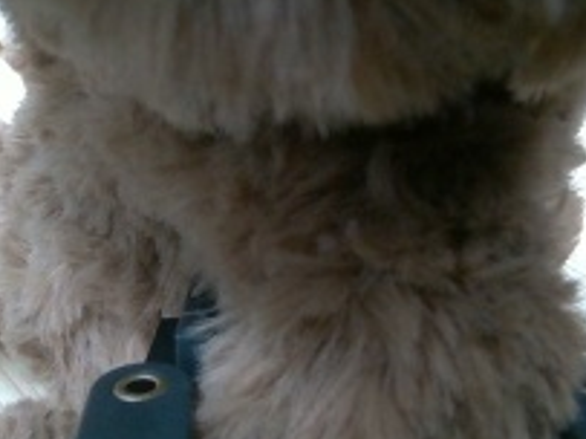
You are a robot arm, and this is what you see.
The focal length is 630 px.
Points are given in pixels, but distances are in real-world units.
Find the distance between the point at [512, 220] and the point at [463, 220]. 6 mm
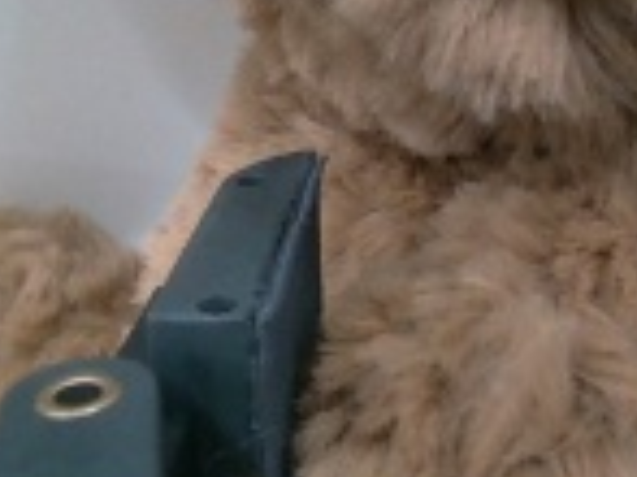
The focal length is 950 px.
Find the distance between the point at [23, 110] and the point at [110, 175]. 33 mm
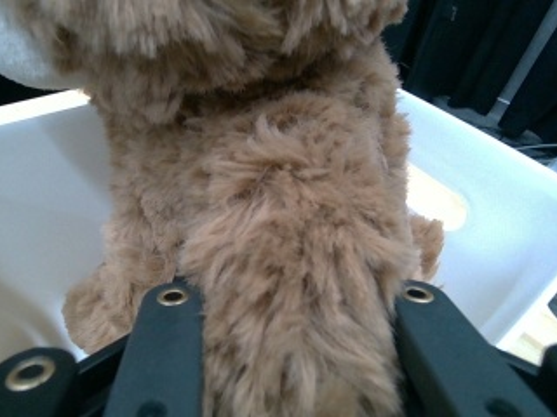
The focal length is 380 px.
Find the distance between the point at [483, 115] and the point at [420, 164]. 2080 mm
